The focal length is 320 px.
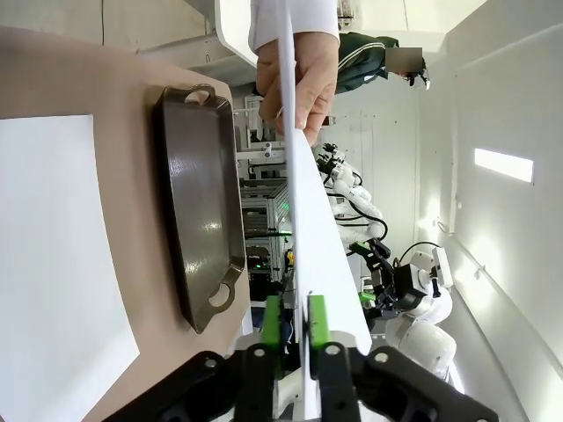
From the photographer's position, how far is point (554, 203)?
1703 millimetres

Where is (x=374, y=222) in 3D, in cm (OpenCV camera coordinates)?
(62.6, -1.0, 216.5)

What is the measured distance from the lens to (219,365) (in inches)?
3.71

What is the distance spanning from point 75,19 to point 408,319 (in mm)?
1740

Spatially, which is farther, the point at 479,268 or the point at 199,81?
the point at 479,268

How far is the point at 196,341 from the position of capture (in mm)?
540

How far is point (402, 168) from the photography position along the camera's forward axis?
15.426 ft

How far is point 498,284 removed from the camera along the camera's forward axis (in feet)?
8.130

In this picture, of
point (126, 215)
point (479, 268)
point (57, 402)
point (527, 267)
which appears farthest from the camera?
point (479, 268)

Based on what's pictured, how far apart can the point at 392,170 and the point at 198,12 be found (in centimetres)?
363.8

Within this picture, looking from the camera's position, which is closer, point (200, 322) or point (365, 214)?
point (200, 322)

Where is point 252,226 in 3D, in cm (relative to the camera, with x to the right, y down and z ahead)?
(-23.9, 1.6, 235.5)

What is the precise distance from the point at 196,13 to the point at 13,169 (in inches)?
108.63

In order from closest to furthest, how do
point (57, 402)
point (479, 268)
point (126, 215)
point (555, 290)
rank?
point (57, 402) → point (126, 215) → point (555, 290) → point (479, 268)

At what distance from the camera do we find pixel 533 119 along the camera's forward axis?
1.859 meters

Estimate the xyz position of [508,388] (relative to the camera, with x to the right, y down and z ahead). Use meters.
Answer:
(1.987, 1.455, 2.040)

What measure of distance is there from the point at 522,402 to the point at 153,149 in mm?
3022

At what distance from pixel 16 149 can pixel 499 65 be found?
3316mm

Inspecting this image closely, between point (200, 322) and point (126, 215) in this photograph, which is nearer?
point (126, 215)

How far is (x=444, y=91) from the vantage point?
350.0 centimetres

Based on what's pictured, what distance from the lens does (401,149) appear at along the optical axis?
4.666 meters

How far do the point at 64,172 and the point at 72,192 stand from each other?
2.2 centimetres

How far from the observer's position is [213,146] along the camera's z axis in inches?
24.36
